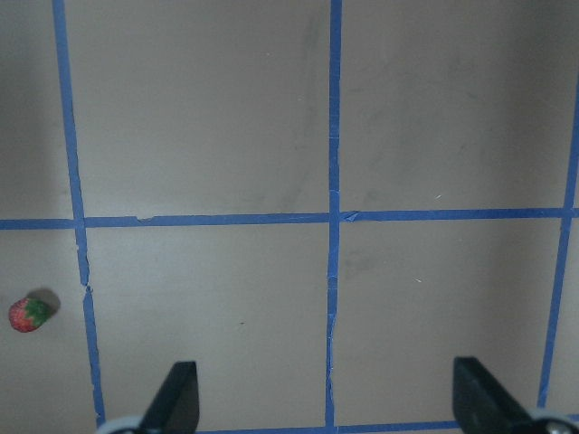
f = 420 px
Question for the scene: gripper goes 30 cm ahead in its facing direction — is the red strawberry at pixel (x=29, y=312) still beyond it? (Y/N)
N.
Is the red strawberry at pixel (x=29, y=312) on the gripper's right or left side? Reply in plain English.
In this image, the red strawberry at pixel (x=29, y=312) sits on the gripper's left.
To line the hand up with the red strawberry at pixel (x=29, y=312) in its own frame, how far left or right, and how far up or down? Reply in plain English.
The sideways and vertical offset from the gripper's axis to the red strawberry at pixel (x=29, y=312) is 25.5 cm left and 5.2 cm down.
